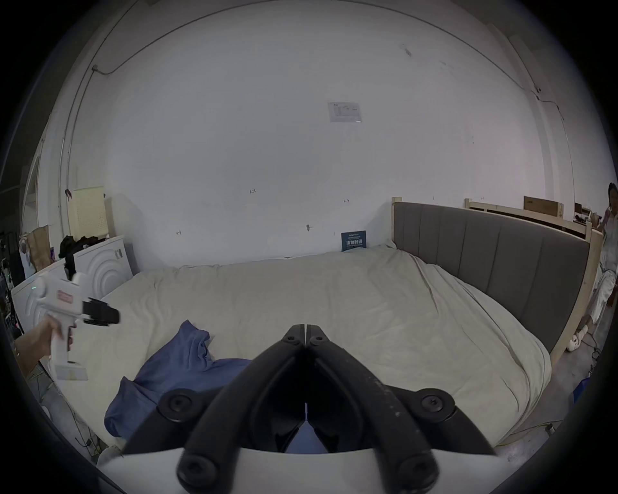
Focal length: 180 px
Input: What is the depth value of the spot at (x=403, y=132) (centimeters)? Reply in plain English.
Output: 105.5 cm or so.
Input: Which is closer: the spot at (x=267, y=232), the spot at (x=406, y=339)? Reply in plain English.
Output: Looks like the spot at (x=406, y=339).
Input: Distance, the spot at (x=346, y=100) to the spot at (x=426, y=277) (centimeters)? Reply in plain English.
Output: About 121.1 cm, straight-line.
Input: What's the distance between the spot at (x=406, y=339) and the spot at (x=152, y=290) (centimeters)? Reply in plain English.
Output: approx 117.3 cm
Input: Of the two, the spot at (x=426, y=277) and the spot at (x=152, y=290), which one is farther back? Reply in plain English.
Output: The spot at (x=152, y=290) is deeper.
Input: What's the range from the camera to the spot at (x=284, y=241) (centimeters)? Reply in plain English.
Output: It's 121.7 cm away.
